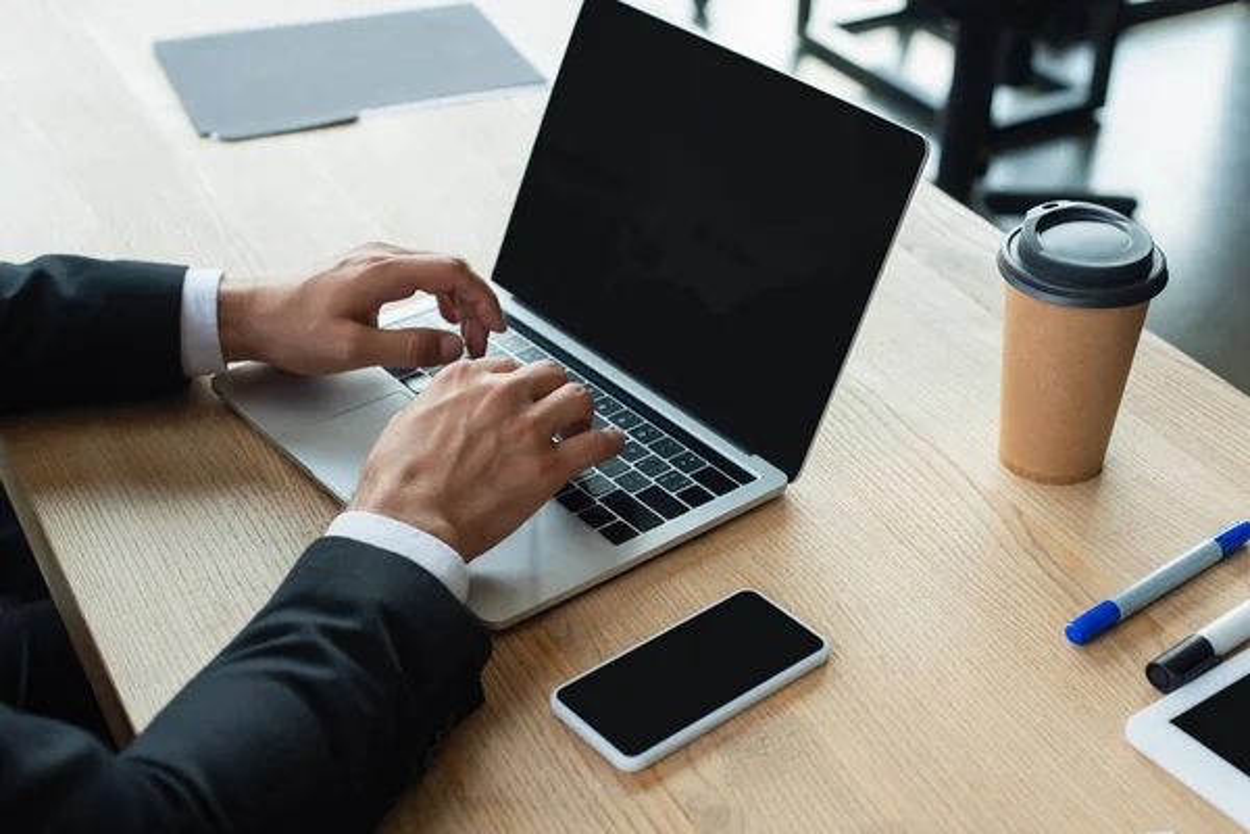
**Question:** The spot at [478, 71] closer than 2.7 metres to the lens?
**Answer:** yes

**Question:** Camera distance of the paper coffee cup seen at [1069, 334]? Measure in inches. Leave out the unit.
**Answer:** 49.9

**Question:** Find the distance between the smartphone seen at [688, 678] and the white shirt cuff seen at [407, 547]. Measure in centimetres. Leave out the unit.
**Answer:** 15.9

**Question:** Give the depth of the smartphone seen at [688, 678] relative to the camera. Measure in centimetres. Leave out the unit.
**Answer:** 118.8

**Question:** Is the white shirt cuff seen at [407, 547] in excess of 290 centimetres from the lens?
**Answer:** no

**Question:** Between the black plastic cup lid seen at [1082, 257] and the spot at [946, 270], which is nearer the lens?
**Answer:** black plastic cup lid seen at [1082, 257]

